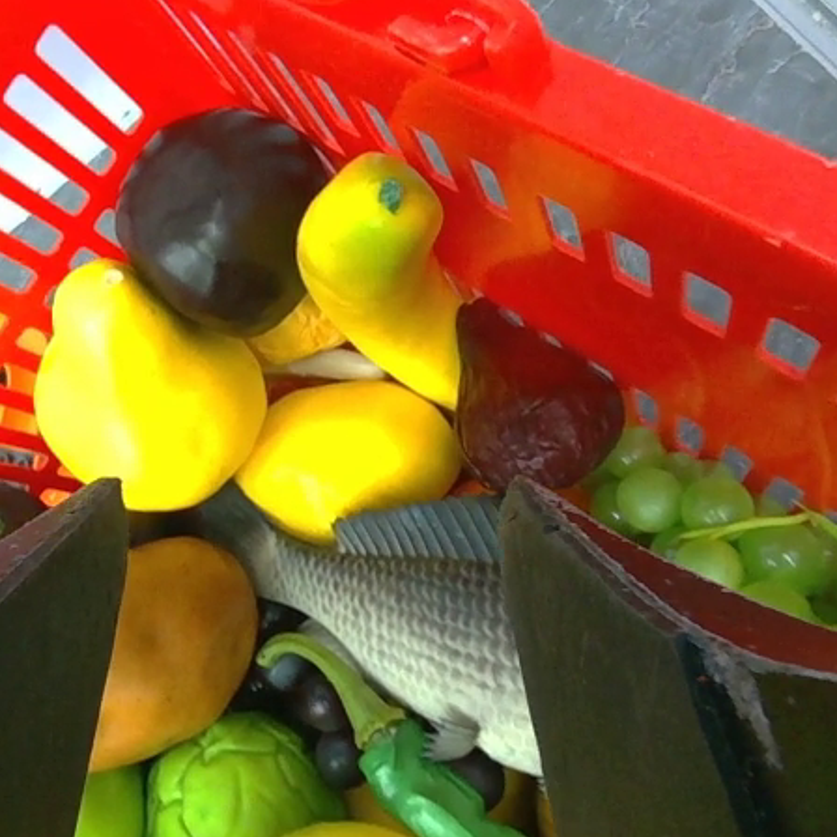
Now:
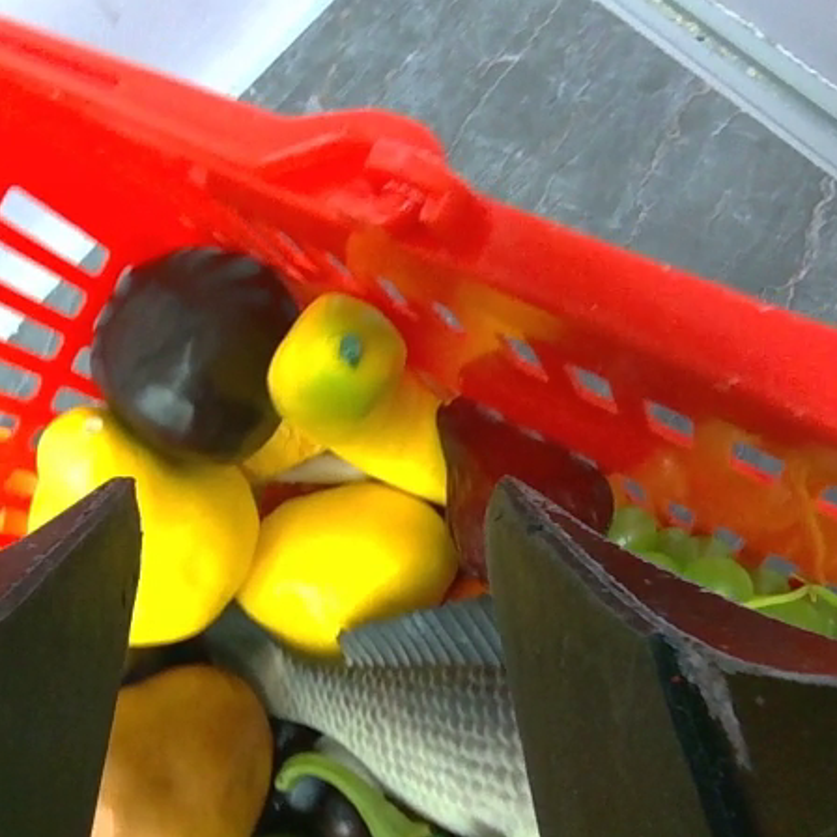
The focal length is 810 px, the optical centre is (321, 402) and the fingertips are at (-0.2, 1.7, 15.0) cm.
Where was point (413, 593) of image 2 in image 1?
[414, 488]
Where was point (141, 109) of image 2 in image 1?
out of view
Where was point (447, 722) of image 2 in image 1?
[434, 611]
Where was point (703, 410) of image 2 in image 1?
[744, 281]
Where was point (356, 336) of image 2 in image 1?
[396, 184]
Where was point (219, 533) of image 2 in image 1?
[227, 403]
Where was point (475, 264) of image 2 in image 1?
[533, 107]
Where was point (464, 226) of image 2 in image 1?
[527, 63]
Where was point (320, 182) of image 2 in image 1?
[380, 14]
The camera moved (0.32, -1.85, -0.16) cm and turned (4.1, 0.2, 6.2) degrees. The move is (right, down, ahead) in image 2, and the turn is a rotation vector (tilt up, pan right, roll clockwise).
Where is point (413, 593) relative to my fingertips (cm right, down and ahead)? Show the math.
In image 1: (414, 488)
Lens distortion: small
Corrected for the turn = (414, 488) rotated by (-4.1, -0.2, -6.2) degrees = (424, 536)
Parallax in y = 536 - 593 = -57 px
Pixels from centre = 536 - 402 = 134 px
Depth = (focal length × move down - pixels from centre × move ahead) / parallax = (810 × (-1.85) - 134 × (-0.16)) / (-57) = (-1498.5 - (-21.44)) / (-57) = -1477.06 / (-57) = 25.9 cm
Right of the camera = (x - centre x) × depth / focal length = (413 - 321) × 25.9 / 810 = 2.9 cm
Down from the camera = (y - centre y) × depth / focal length = (593 - 402) × 25.9 / 810 = 6.1 cm
From the fingertips = (right, down, depth) - fingertips = (2.9, 6.1, 25.9) - (-0.2, 1.7, 15.0) = (3.1, 4.4, 10.9) cm
Between the fingers? no
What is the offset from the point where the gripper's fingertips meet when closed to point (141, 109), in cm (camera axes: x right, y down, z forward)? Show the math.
In image 1: out of view, so can't triangulate
Depth by eye ≈ 16.6 cm
Right of the camera = (x - centre x) × depth / focal length = (141 - 321) × 16.6 / 810 = -3.7 cm
Down from the camera = (y - centre y) × depth / focal length = (109 - 402) × 16.6 / 810 = -6.0 cm
From the fingertips = (right, down, depth) - fingertips = (-3.7, -6.0, 16.6) - (-0.2, 1.7, 15.0) = (-3.5, -7.7, 1.6) cm
Between the fingers? no
